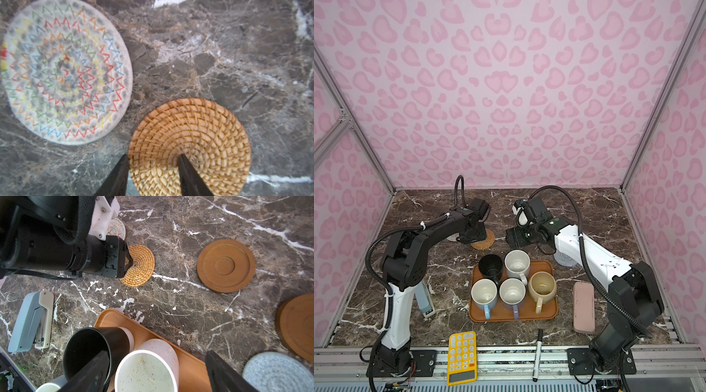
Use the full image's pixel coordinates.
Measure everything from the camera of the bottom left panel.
Q1. Tell me whether the jaws would still fall short of the pale blue stapler at pixel 32,321 once pushed 12 inches along their axis.
A1. No

Q2. Does the end effector have to travel left to line up with the pale blue stapler at pixel 32,321?
A2. Yes

